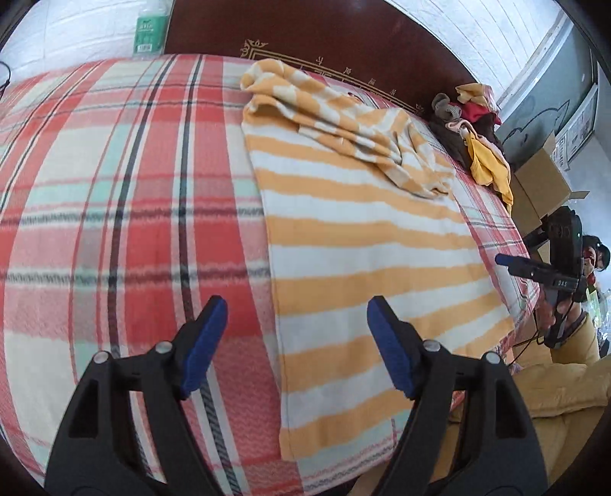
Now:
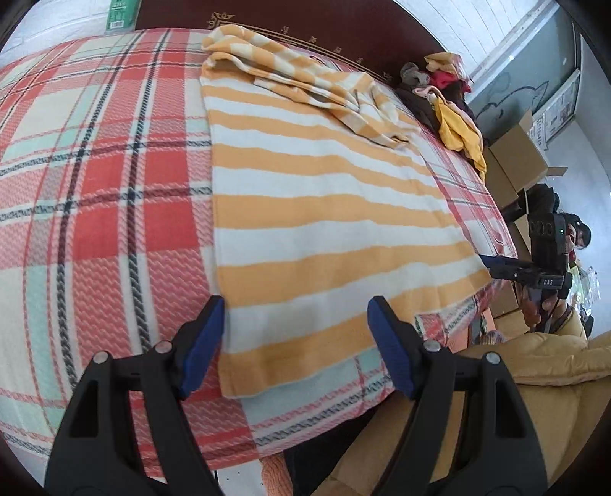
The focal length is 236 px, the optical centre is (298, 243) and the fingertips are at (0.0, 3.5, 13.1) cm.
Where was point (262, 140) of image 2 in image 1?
[314, 209]
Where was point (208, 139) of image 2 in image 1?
[259, 206]
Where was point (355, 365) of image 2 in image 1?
[391, 424]
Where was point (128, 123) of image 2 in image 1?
[168, 178]
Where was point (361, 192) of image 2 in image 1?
[405, 259]
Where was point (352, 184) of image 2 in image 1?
[397, 250]
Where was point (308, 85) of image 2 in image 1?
[353, 134]
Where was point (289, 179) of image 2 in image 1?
[339, 250]
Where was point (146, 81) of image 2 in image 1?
[183, 124]
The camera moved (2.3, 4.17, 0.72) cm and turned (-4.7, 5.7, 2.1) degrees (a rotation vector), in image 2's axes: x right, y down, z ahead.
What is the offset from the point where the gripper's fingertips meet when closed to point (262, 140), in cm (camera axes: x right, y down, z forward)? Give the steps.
Same point in image 1: (314, 209)
Lens distortion: too large to triangulate
Estimated depth ~ 18.7 cm
Right of the camera ~ -3.1 cm
Down from the camera ~ -8.9 cm
Offset = (right, down, depth) - fingertips = (-3.1, -8.9, 18.7) - (0.0, 3.5, 13.1) = (-3.1, -12.4, 5.6) cm
Between the fingers? no
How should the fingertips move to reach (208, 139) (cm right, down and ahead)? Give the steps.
Same point in image 1: (259, 206)
Lens distortion: too large to triangulate
Estimated depth ~ 16.5 cm
Right of the camera ~ -7.2 cm
Down from the camera ~ -8.4 cm
Offset = (right, down, depth) - fingertips = (-7.2, -8.4, 16.5) - (0.0, 3.5, 13.1) = (-7.2, -11.9, 3.4) cm
Between the fingers? no
